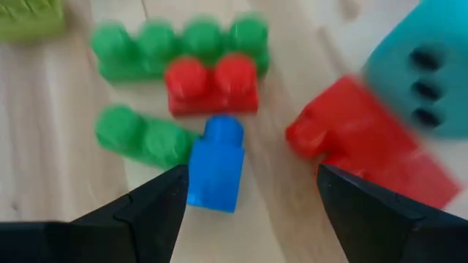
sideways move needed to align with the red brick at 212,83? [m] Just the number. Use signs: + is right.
-0.025
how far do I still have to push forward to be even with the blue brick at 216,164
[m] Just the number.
0.026
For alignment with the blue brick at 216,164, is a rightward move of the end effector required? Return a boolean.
false
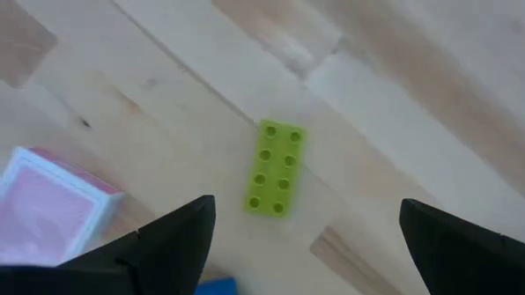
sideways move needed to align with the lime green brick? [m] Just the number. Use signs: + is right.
-0.015
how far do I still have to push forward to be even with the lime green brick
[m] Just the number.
0.088
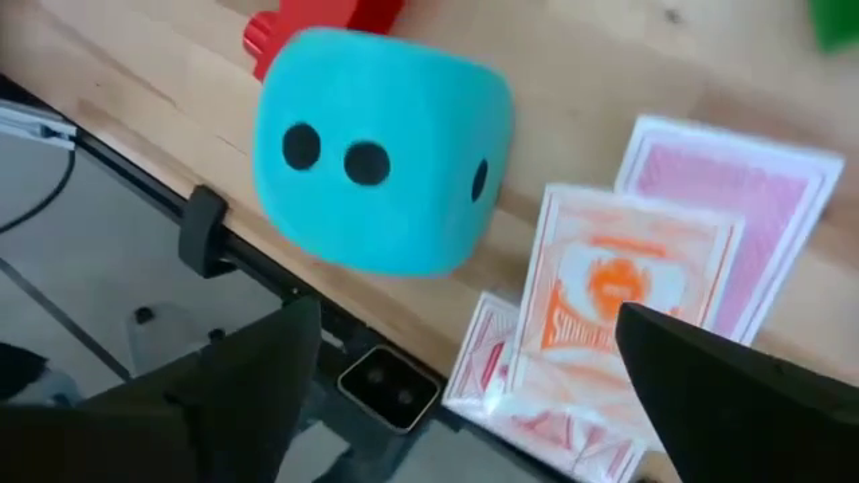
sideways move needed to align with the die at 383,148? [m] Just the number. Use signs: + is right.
-0.026
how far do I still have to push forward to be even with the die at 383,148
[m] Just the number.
0.044
